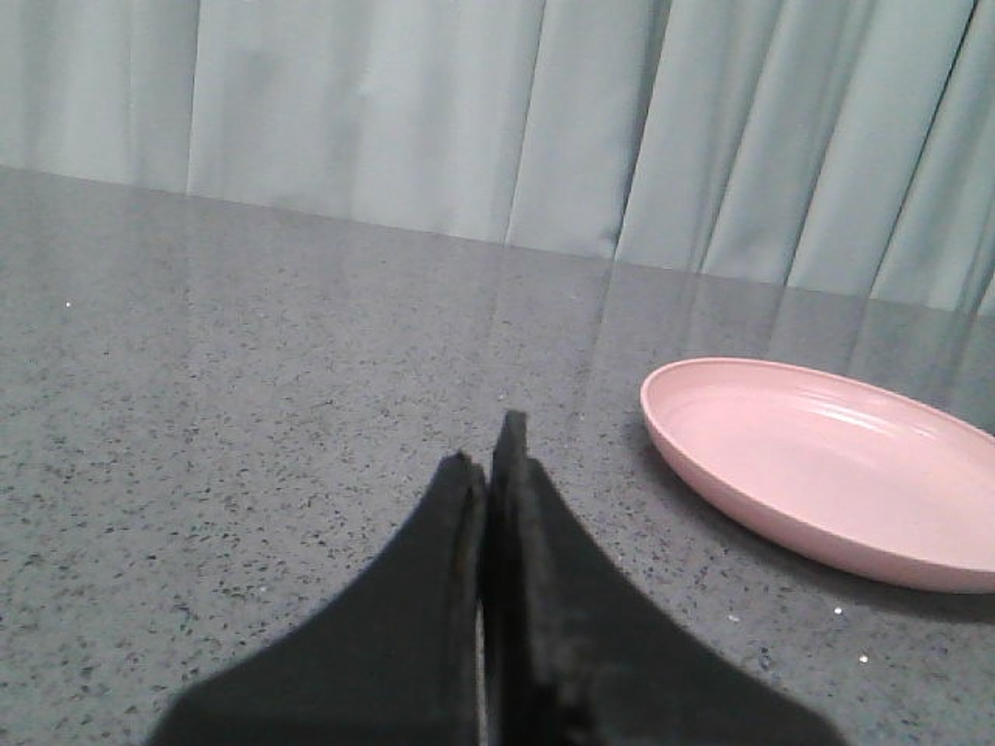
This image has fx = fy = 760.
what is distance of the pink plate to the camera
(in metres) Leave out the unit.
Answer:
0.379
